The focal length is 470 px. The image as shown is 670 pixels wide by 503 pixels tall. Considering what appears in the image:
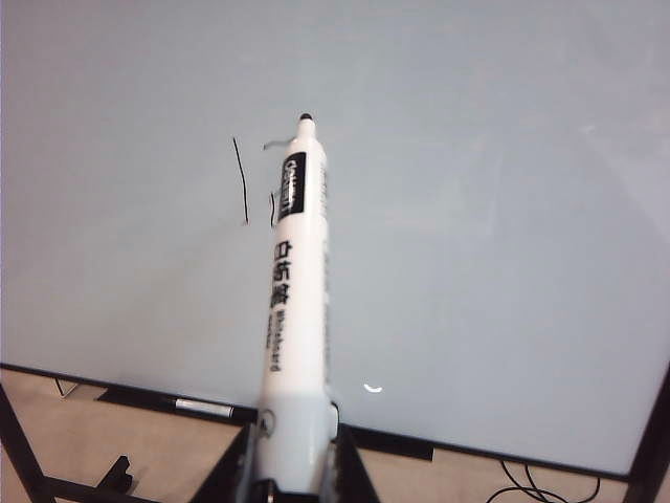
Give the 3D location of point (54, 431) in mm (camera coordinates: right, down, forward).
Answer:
(-1031, 653, 1721)

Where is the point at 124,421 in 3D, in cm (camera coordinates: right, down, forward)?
(-79.2, 62.6, 174.7)

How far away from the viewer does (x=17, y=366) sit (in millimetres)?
932

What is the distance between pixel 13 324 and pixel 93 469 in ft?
3.036

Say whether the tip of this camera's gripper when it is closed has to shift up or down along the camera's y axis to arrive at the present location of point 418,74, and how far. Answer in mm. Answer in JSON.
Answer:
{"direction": "up", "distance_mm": 220}

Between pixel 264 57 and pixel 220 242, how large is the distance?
0.261 metres

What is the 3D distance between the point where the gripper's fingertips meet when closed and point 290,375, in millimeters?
12

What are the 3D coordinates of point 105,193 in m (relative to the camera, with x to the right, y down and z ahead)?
(-0.336, -0.081, 0.681)

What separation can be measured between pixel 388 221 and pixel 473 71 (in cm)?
19.3

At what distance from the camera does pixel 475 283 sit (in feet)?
1.959

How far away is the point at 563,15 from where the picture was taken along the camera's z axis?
1.446 feet

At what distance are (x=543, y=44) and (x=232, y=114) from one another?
346mm

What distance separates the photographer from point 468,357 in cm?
65.4

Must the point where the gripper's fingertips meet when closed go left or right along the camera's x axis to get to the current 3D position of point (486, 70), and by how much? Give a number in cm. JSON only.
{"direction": "right", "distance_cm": 15.5}

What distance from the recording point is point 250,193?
0.620 meters

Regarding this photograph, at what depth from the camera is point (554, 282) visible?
57.1 cm

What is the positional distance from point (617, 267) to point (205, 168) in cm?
51.1

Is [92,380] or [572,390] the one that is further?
[92,380]

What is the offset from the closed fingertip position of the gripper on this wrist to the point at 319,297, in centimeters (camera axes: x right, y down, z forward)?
(0.4, -2.6, 1.9)

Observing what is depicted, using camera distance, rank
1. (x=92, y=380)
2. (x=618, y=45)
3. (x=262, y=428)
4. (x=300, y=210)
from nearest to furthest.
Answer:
(x=262, y=428) → (x=300, y=210) → (x=618, y=45) → (x=92, y=380)

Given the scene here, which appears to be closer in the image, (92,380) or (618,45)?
(618,45)

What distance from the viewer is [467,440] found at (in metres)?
0.725

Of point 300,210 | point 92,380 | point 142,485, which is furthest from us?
point 142,485

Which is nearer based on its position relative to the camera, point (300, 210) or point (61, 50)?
point (300, 210)

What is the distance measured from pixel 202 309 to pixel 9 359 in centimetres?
48.5

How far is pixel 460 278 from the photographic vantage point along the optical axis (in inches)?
23.60

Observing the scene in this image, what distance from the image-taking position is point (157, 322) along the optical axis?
0.777m
